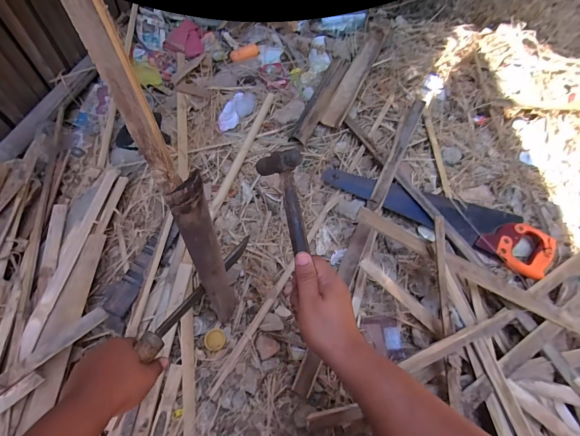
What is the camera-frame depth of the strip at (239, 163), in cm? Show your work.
Edges: (274, 94), (211, 217)
Physical size across the view ~ 32.7 cm
Size in pixels = sqrt((274 - 211)**2 + (217 - 94)**2) = 138 px
Focal length ~ 340 px
Depth = focal length * physical size / size in pixels = 340 * 32.7 / 138 = 80.6 cm
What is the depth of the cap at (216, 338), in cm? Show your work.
Edges: (214, 328), (214, 352)
Physical size across the view ~ 4.5 cm
Size in pixels = 352 - 328 = 24 px
Depth = focal length * physical size / size in pixels = 340 * 4.5 / 24 = 63.8 cm
